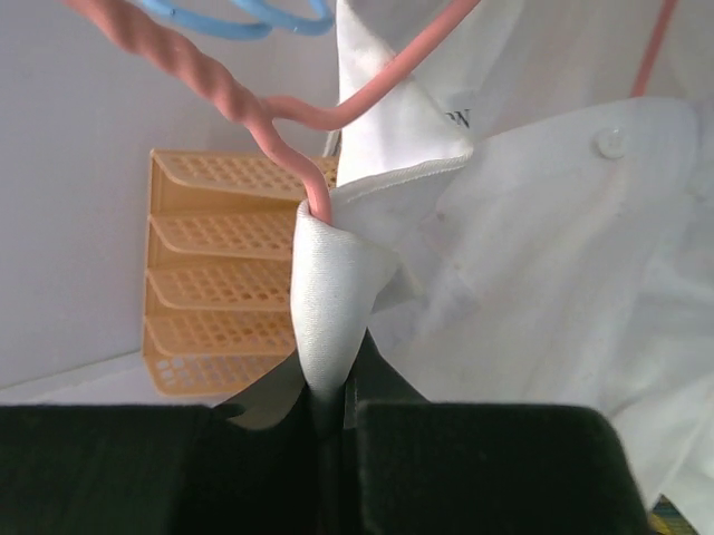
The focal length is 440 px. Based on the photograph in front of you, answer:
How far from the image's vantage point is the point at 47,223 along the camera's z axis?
1.664 ft

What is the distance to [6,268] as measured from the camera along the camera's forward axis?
1.659 ft

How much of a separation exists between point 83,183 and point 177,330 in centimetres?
21.8

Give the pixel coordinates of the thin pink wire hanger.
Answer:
(240, 100)

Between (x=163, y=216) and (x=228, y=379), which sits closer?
(x=163, y=216)

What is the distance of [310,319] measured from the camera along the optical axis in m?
0.094

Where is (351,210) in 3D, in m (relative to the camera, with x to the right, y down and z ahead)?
(-0.002, -0.015, 0.101)

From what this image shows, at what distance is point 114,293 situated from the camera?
61.1cm

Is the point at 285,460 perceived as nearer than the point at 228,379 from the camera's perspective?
Yes

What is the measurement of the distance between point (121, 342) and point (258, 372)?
0.214m

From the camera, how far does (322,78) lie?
2.042ft

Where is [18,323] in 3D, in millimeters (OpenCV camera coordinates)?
(-437, 64, 551)

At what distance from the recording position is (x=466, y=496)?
1.15 inches

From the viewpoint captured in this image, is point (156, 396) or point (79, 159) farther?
point (156, 396)

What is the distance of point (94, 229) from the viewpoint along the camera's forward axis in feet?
1.785

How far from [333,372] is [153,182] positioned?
478 mm

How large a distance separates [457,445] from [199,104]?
0.590 metres

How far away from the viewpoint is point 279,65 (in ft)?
1.876
